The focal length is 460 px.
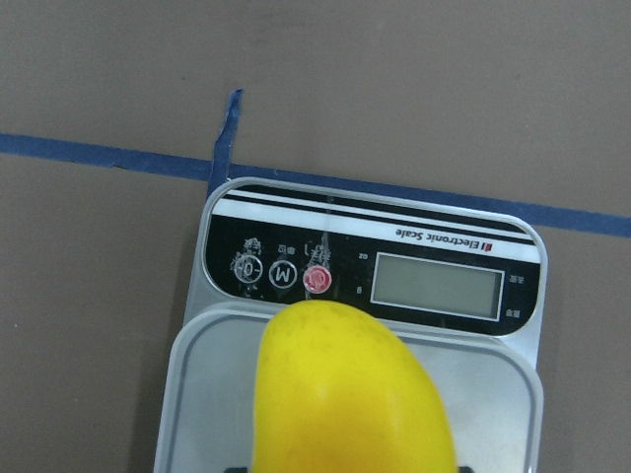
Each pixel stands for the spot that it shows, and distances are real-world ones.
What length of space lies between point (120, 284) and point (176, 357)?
0.185 feet

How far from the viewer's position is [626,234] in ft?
0.70

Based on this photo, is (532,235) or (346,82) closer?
(532,235)

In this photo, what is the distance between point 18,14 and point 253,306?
0.599 ft

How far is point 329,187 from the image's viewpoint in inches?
7.59

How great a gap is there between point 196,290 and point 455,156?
13.2 cm

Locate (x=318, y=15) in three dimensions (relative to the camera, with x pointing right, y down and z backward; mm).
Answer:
(2, -106, -218)

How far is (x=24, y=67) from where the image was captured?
217mm

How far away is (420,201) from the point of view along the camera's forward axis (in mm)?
192

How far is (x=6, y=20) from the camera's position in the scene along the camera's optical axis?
0.22 metres

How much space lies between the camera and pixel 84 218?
0.700ft

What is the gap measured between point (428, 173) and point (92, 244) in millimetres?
160

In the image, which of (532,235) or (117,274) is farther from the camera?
(117,274)

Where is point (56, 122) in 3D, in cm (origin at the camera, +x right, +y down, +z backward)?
(-12.2, -5.5, -21.6)

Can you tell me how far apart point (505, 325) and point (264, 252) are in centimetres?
10.4

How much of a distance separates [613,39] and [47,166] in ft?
0.90

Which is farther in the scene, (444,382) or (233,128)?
(233,128)

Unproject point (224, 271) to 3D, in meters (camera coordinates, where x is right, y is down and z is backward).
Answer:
(-0.038, 0.014, -0.190)

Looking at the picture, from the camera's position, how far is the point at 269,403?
0.16 meters

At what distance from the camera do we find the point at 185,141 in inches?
8.47

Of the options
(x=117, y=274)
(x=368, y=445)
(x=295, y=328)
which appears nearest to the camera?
(x=368, y=445)

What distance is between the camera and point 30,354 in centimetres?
21.0

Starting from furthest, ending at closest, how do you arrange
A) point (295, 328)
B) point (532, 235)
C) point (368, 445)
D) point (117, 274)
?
point (117, 274)
point (532, 235)
point (295, 328)
point (368, 445)
